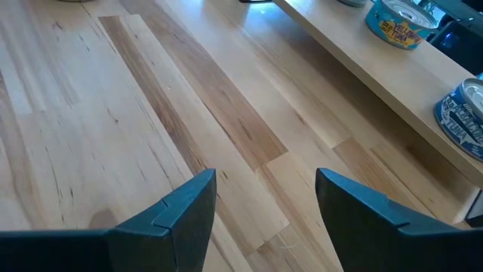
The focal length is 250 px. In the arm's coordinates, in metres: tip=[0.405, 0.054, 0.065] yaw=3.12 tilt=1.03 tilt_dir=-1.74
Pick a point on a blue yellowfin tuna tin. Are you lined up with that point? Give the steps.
Blue yellowfin tuna tin: at (400, 22)
Going straight down, the gripper lands at: (234, 229)
Gap right in the picture ≈ 0.188 m
Gap up in the picture ≈ 0.245 m
Picture right, in the arm's axes = (cos(yaw), sin(yaw)) = (cos(3.12), sin(3.12)) = (-1.000, 0.022)
Picture up, in the arm's axes = (-sin(yaw), cos(yaw)) = (-0.022, -1.000)
Move = gap right × picture right + gap up × picture up = 0.188 × (-1.000, 0.022) + 0.245 × (-0.022, -1.000) = (-0.193, -0.241) m
Target = tip + move = (0.405, 0.054) + (-0.193, -0.241) = (0.212, -0.187) m
Distance to move = √((-0.193)² + (-0.241)²) = 0.309 m
Lined up (within 0.02 m)? 0.309 ≥ 0.02, so no
